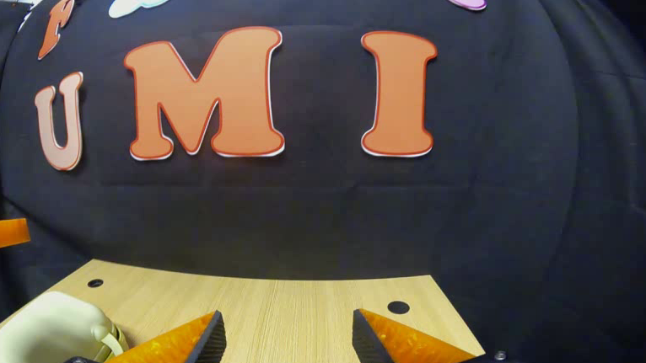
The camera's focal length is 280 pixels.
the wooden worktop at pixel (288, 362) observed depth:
377 millimeters
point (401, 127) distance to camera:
522 millimeters
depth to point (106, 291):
504 millimeters
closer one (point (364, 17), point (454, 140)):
point (364, 17)
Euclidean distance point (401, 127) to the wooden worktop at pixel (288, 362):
548 millimeters
